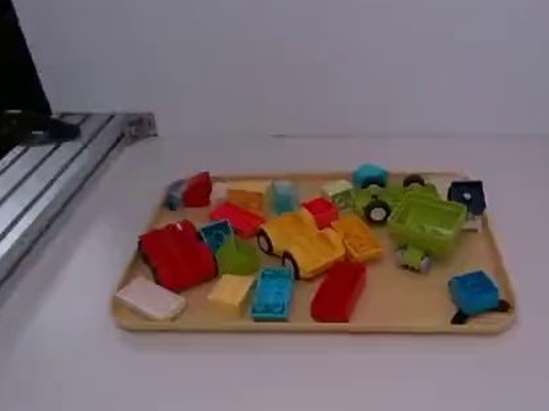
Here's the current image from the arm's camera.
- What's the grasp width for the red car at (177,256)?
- 60 mm.
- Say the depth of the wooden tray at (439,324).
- 465 mm.
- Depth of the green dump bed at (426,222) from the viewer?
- 524 mm.
